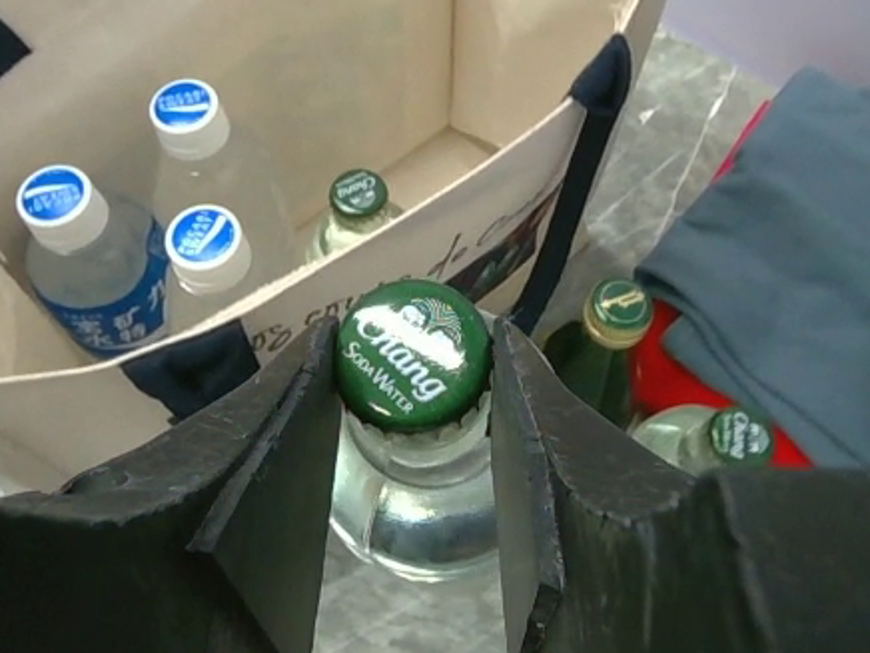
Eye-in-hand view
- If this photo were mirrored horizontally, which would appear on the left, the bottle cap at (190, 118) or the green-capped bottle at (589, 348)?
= the green-capped bottle
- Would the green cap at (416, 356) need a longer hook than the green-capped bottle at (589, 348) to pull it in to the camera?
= no
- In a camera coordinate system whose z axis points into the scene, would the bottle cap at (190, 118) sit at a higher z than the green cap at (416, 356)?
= yes
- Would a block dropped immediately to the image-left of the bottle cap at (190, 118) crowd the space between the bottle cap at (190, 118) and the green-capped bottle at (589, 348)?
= no
